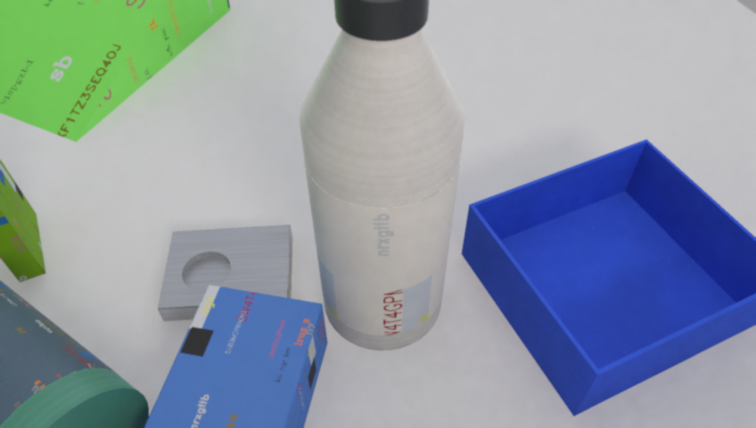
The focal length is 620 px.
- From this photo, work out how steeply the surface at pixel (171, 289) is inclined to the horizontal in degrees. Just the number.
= 0
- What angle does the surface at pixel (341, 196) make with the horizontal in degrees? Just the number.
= 89
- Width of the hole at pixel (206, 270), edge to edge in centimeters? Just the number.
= 2.5
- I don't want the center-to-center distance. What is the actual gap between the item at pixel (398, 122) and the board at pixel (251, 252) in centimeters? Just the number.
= 1.7
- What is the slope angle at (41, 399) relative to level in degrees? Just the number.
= 13
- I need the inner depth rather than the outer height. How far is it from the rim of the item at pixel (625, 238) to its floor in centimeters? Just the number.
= 4.0
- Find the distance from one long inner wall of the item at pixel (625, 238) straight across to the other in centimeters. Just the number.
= 9.8
